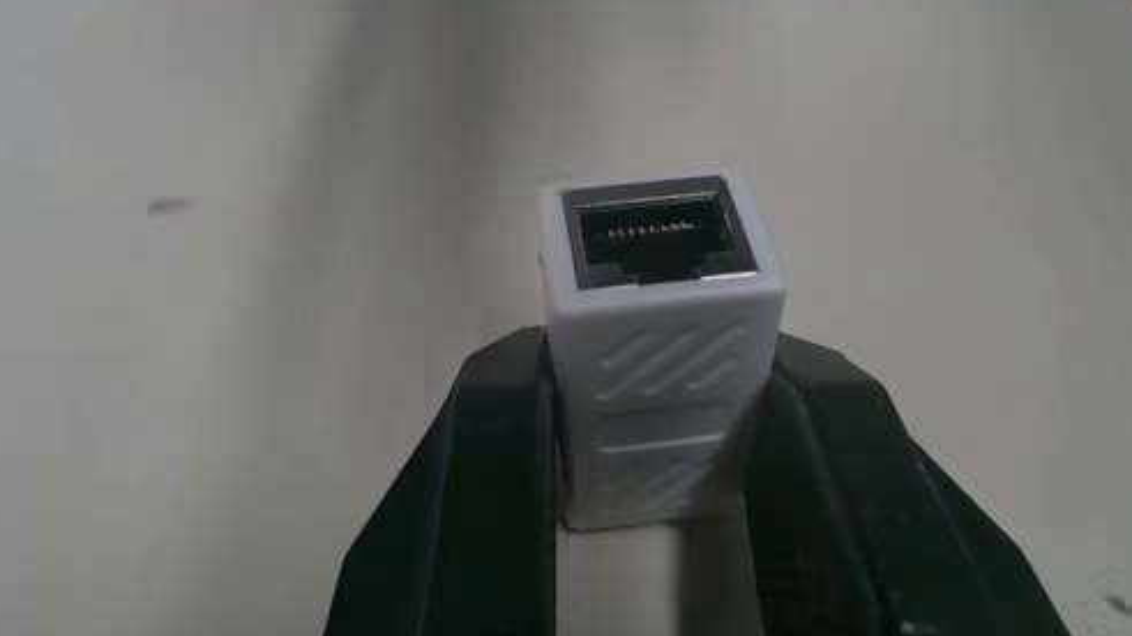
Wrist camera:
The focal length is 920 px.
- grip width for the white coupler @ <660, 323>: 20 mm
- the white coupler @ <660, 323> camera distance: 78 mm
